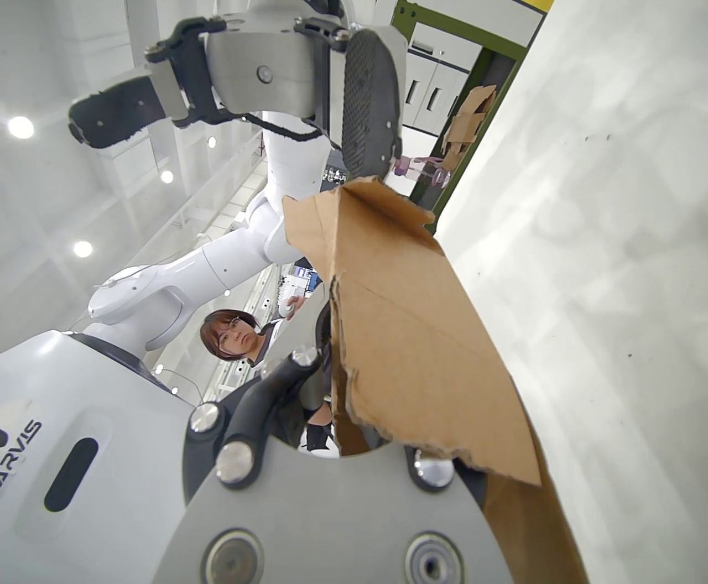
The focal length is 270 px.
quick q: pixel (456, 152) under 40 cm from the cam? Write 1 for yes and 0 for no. 0
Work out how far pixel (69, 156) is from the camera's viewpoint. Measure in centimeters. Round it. I'd estimate 330 cm.
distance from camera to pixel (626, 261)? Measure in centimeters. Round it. 16 cm.
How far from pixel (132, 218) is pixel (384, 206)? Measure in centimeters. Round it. Close to 547 cm.
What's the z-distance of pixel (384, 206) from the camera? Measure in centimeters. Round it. Roughly 12 cm from the viewpoint.
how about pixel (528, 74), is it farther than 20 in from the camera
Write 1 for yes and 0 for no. 0
